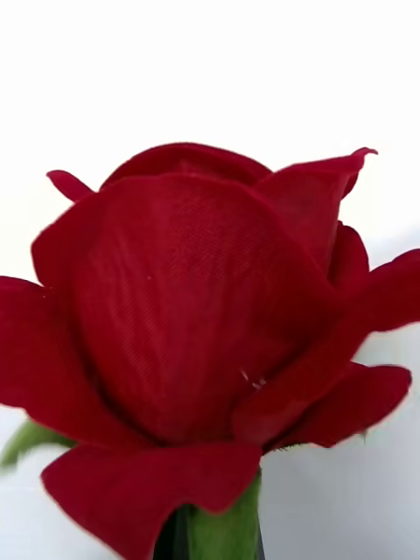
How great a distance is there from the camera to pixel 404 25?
7.27 inches

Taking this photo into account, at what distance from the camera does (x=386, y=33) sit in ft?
0.596

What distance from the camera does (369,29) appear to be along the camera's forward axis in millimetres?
180

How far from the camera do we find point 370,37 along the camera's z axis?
0.590 feet

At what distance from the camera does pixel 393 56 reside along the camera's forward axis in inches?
7.10

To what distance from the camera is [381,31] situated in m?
0.181

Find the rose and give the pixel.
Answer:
[196, 306]

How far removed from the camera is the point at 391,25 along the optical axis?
183mm

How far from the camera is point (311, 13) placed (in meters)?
0.176
